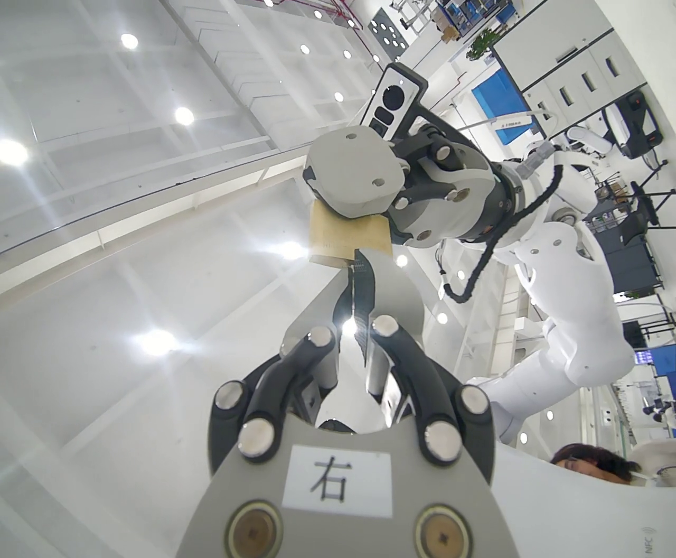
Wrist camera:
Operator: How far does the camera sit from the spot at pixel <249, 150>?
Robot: 365.1 centimeters.
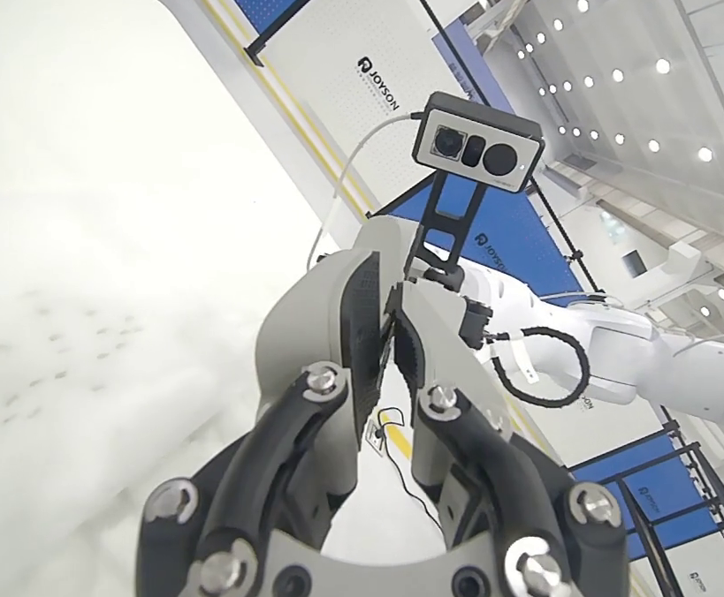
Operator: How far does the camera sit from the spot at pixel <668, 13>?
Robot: 601.7 centimeters.
